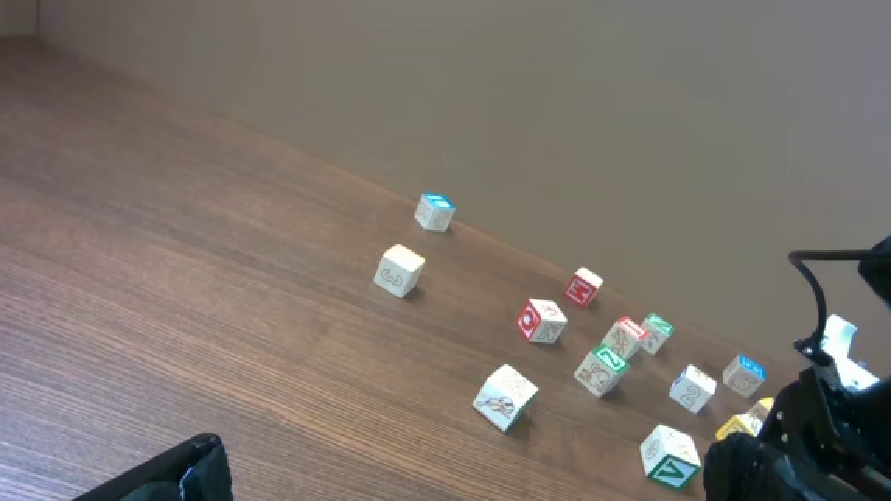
Does the green-marked cube at pixel (602, 367) come before or after the image centre in a left-to-right scan?
after
If I nudge the green-marked cube at pixel (602, 367) horizontally to decrease its separation from the gripper, does it move left or right?
left
